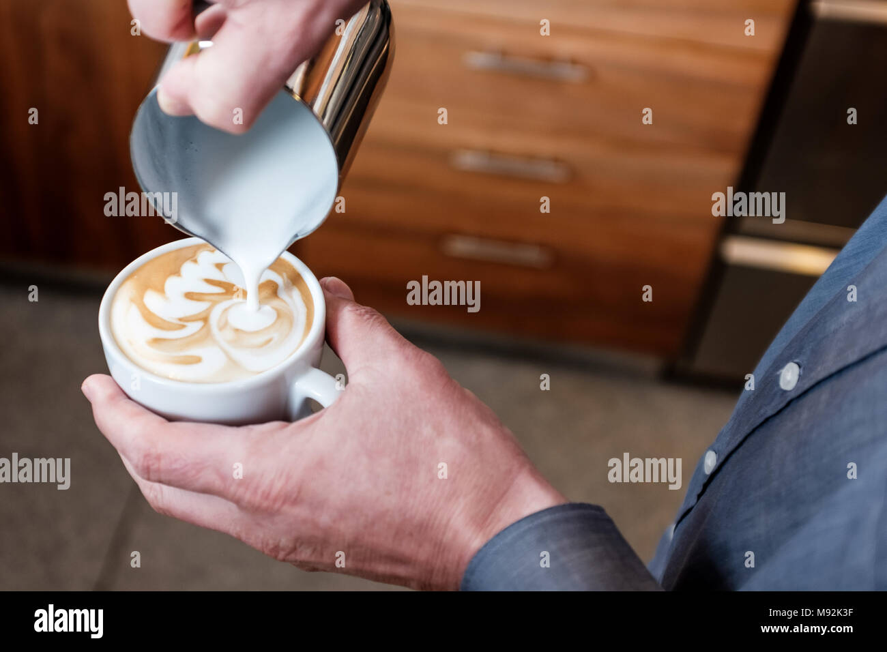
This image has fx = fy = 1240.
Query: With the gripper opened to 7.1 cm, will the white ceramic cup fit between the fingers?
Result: nope
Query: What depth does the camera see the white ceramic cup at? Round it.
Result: I'd estimate 52 cm.
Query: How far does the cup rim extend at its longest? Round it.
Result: It's about 10 cm long.
